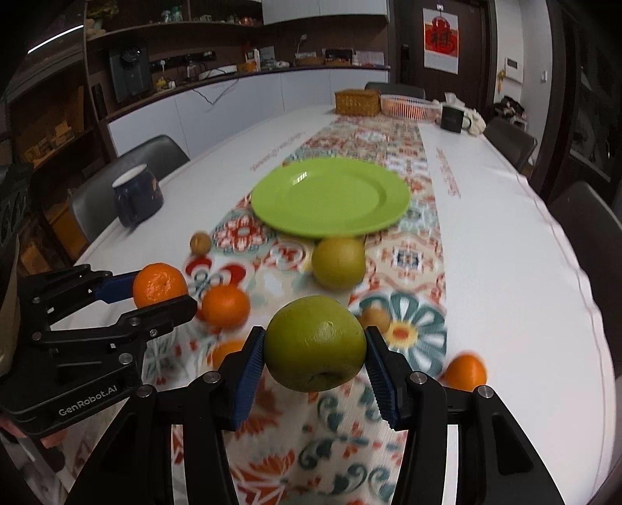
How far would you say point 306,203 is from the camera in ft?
1.057

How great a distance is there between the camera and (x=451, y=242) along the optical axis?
261mm

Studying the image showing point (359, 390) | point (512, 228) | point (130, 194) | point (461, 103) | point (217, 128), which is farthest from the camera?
point (217, 128)

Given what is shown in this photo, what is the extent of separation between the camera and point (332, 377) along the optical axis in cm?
10.7

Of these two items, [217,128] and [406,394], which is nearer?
[406,394]

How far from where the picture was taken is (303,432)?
0.138 meters

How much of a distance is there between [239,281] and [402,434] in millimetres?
204

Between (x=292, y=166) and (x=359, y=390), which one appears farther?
(x=292, y=166)

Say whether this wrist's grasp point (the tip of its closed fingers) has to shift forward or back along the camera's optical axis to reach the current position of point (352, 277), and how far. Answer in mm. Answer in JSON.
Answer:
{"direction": "forward", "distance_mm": 66}

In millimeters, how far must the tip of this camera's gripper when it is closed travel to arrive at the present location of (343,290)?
97

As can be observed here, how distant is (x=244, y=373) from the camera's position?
0.266ft

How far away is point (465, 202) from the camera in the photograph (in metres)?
0.327

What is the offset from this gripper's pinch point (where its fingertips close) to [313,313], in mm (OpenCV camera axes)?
(-2, -16, -22)

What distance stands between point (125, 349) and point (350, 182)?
1.161 ft

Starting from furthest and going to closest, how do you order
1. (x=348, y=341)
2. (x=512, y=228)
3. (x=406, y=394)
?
(x=512, y=228)
(x=348, y=341)
(x=406, y=394)

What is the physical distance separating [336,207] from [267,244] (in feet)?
0.350

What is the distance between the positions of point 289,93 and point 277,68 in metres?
0.282

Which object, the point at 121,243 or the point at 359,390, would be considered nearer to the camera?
the point at 359,390

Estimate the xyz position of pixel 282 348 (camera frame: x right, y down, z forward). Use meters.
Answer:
(-0.014, 0.036, 0.102)

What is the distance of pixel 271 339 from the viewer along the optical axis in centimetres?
10.6

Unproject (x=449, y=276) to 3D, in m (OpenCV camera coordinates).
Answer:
(0.142, 0.009, 0.225)

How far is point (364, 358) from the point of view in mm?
111

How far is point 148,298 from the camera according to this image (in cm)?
12.3

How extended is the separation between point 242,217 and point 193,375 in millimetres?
220

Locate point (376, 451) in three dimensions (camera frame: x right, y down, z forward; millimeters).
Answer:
(42, 125, 124)

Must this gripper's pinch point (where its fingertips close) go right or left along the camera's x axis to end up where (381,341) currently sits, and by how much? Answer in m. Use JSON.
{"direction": "right", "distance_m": 0.029}

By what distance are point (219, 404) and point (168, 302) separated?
0.248 ft
